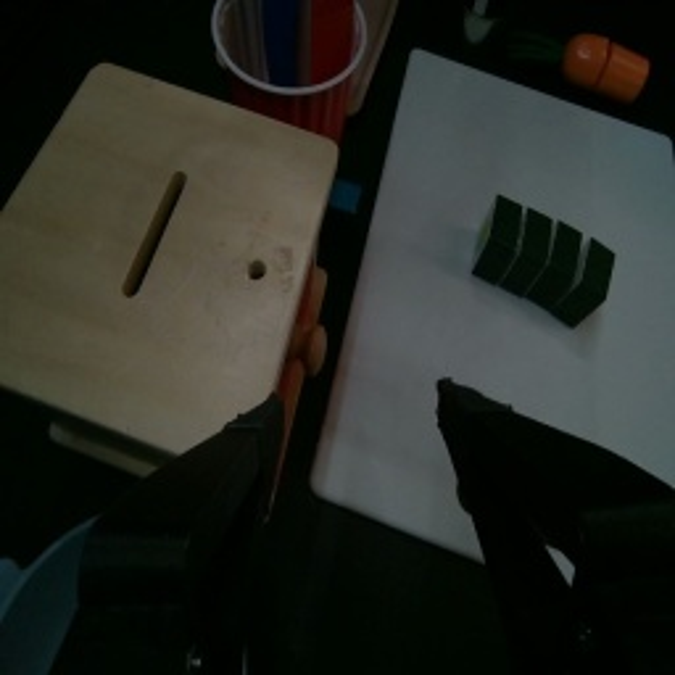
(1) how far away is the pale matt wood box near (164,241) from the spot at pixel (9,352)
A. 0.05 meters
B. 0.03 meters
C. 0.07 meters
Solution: C
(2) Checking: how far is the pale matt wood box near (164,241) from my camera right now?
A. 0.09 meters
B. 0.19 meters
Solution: B
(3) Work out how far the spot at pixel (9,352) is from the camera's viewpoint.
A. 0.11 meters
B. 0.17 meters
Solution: B
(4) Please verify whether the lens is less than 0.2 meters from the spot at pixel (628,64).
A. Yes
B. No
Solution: B
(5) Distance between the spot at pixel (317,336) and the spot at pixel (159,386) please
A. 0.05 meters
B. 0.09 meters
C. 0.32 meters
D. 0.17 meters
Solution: B
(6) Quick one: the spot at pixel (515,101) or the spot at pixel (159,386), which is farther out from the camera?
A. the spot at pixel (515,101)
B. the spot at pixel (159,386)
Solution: A
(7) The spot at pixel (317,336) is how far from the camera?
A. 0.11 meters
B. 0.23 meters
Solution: B
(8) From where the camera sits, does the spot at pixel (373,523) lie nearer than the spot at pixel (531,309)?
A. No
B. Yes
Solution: B
